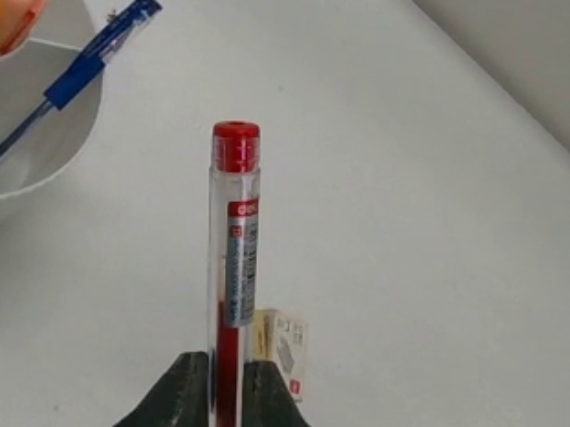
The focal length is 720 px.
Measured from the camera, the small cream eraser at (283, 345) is 45 centimeters away.
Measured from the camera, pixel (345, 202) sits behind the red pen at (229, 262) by 43 centimeters.
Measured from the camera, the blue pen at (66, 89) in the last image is 31 centimeters away.
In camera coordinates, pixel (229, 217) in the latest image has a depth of 13 centimeters.
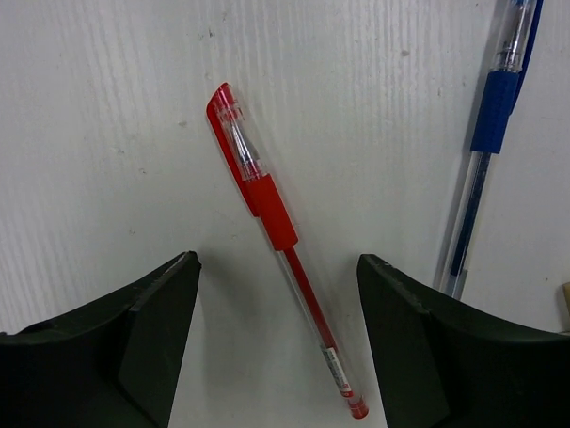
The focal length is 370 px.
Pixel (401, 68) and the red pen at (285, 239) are 8 centimeters apart.
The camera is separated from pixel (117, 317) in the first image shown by 39 centimeters.
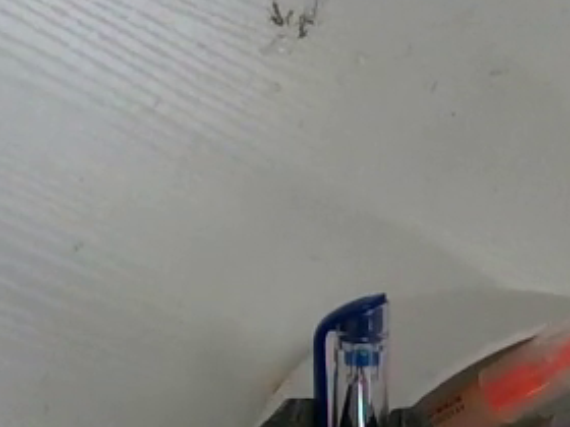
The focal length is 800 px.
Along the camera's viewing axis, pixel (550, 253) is 25 centimeters out.
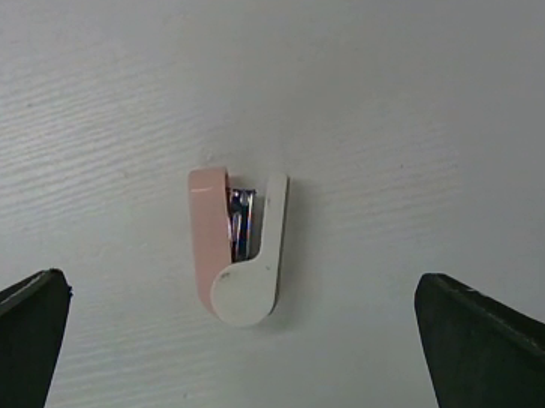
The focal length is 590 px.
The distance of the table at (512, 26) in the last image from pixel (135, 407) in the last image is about 23 centimeters.
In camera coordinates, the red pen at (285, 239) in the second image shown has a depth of 14 centimeters.
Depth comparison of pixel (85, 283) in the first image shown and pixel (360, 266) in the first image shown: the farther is pixel (360, 266) in the first image shown.
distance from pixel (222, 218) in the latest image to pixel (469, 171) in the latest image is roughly 11 centimeters
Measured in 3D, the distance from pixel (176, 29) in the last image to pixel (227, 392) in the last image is 16 centimeters.
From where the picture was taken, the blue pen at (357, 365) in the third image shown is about 13 centimeters away.
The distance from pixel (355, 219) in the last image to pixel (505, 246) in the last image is 6 centimeters.
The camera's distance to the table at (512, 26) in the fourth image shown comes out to 26 centimeters.
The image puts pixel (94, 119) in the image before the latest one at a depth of 22 centimeters.
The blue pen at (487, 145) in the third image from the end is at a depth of 14 centimeters.
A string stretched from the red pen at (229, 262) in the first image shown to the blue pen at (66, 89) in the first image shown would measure 20 centimeters.
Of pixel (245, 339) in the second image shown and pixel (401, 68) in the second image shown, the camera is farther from pixel (245, 339) in the second image shown.
